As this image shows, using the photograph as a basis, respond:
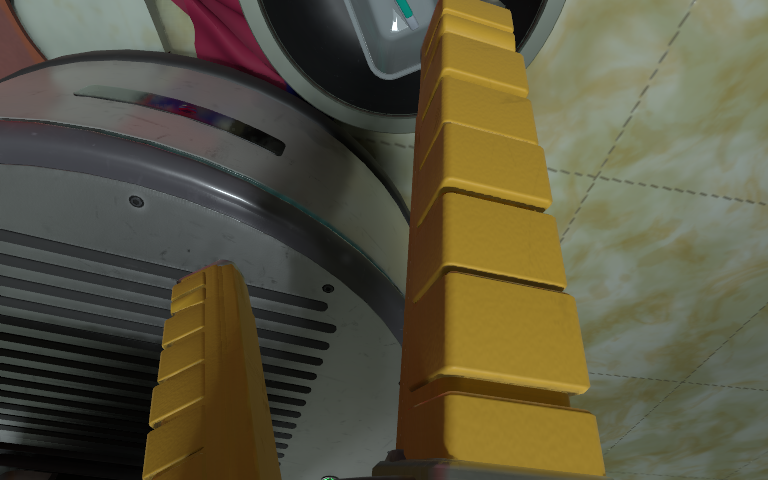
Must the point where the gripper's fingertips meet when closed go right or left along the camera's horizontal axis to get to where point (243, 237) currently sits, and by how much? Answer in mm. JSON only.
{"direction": "left", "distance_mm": 92}

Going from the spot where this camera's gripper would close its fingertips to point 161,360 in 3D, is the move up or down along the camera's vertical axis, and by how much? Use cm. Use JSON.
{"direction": "down", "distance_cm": 3.5}

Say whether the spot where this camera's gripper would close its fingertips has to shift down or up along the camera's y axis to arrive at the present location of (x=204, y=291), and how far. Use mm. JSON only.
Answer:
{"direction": "down", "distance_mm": 18}

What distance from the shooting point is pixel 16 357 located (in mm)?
322

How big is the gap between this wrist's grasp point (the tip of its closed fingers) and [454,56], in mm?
78

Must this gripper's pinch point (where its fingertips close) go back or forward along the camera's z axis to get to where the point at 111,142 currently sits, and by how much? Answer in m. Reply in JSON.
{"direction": "forward", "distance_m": 0.082}

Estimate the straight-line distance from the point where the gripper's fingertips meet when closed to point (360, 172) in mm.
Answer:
243

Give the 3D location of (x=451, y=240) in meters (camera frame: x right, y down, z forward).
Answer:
(0.008, 0.000, 0.049)

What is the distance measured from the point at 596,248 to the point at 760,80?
0.853 ft

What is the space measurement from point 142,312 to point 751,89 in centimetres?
65.3

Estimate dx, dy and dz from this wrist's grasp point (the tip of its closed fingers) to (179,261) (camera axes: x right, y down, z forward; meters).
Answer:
(-0.139, 0.016, 0.124)

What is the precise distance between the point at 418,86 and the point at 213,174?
0.749ft

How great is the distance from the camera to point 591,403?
83.6 centimetres

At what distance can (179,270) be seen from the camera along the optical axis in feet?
0.881

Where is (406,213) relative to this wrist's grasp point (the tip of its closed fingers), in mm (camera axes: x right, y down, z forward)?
(24, -28, 298)

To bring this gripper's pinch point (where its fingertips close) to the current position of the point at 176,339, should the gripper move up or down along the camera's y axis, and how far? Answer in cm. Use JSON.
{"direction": "down", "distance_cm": 3.1}

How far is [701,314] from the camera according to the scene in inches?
26.46

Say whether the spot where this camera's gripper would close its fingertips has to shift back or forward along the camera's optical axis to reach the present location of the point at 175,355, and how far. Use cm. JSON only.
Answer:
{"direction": "back", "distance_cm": 3.2}

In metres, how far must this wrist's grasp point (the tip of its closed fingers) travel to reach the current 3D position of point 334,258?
0.131

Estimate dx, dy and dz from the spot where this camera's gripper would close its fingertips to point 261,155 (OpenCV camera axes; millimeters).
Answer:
(-88, -58, 138)
